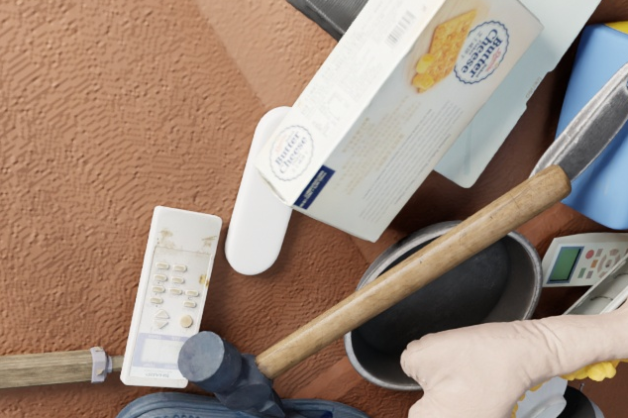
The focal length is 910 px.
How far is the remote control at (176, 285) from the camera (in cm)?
68.2
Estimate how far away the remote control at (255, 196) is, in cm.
69.3
